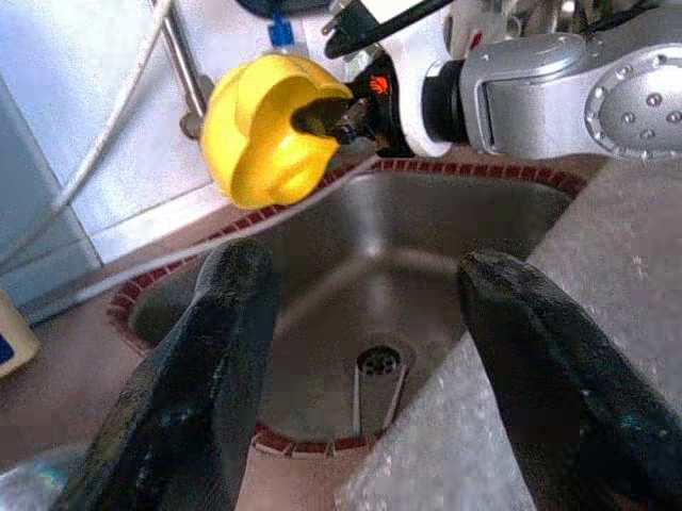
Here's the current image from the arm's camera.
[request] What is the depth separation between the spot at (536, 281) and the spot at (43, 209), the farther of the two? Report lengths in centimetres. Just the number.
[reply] 32.7
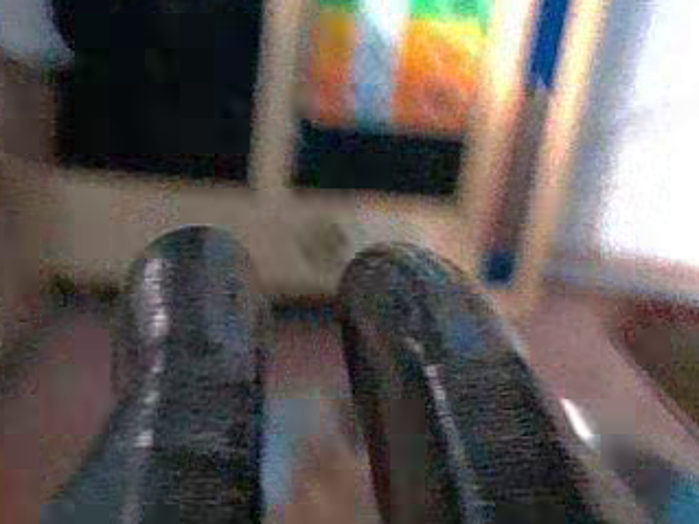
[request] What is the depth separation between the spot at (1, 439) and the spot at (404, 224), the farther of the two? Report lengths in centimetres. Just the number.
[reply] 9.1
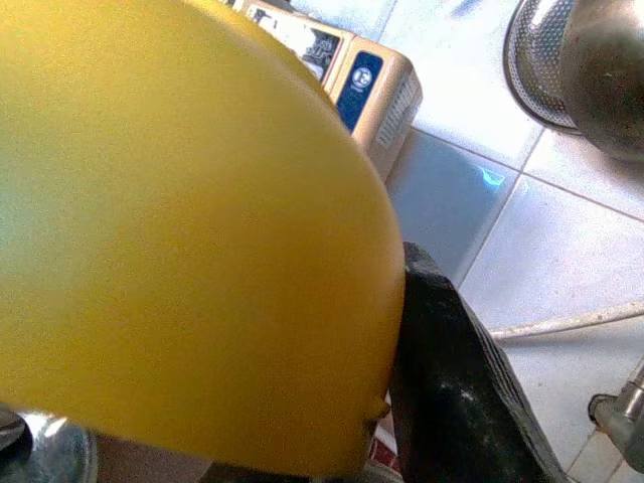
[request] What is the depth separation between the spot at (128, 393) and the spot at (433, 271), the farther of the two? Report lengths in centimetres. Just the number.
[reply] 2.9
